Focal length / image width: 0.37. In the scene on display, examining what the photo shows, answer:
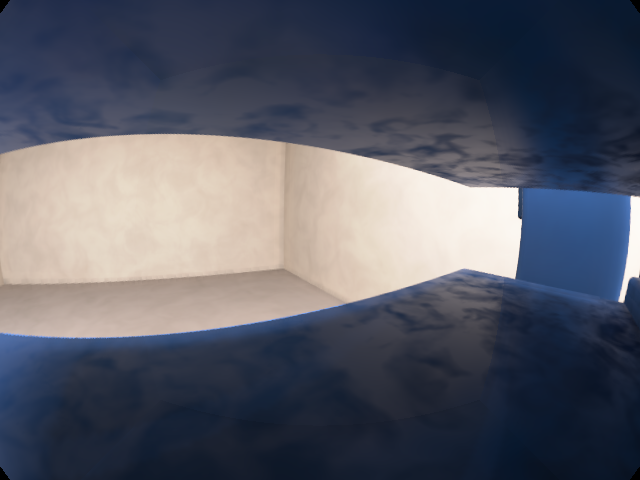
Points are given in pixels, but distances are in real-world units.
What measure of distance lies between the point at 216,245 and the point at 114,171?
1.76 m

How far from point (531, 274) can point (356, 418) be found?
16.13 inches

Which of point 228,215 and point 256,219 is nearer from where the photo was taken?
point 228,215

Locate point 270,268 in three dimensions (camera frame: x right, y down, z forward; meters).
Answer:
(-0.732, 0.422, 3.426)

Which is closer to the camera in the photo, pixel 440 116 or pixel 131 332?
pixel 440 116

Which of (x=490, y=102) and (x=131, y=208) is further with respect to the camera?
(x=131, y=208)

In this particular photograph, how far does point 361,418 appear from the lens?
0.07 m

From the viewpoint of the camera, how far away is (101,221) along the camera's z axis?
2084 mm

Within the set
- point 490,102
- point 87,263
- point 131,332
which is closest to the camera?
point 490,102

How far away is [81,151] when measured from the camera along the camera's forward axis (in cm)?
177.0

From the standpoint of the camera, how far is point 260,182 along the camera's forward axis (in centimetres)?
319.2

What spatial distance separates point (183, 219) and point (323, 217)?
71.31 inches

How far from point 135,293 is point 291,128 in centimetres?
283.3

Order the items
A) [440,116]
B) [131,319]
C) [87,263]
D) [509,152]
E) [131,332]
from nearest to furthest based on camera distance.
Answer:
[440,116]
[509,152]
[131,332]
[131,319]
[87,263]

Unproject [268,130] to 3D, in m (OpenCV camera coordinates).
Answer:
(-0.029, -0.062, 0.122)

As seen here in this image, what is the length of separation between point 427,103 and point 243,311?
210.3 cm

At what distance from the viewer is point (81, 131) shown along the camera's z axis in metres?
0.07

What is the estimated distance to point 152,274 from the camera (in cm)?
253.4

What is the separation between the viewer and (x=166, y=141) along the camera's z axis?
95.43 inches

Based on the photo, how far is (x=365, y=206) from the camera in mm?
1944

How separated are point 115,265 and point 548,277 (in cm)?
362.7

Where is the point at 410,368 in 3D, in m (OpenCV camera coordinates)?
(0.046, 0.065, 0.102)

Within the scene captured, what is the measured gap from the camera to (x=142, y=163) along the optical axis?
2.30 metres
